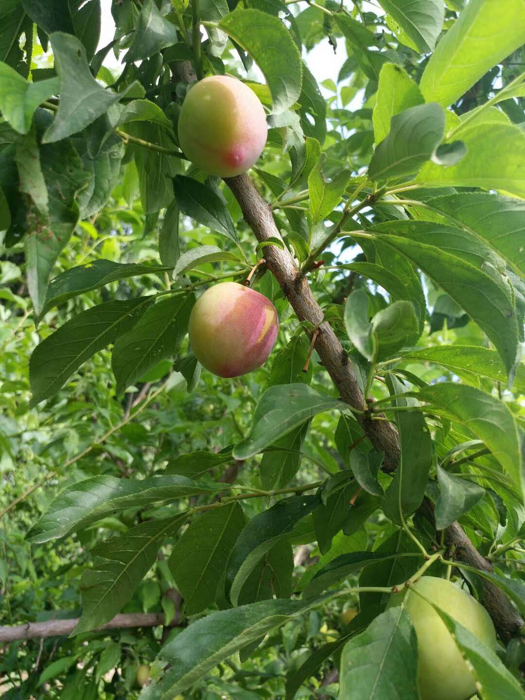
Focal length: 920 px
the elongated green leaf at <109, 501> depth estimate	0.40 m
the pale green unripe plum at <222, 126> depth estimate	0.43 m
the elongated green leaf at <109, 501> end-to-end length	0.09 m
the pale green unripe plum at <222, 126> physical width	0.04 m
3D dist the pale green unripe plum at <222, 126> to the elongated green leaf at <109, 501>	0.18 m
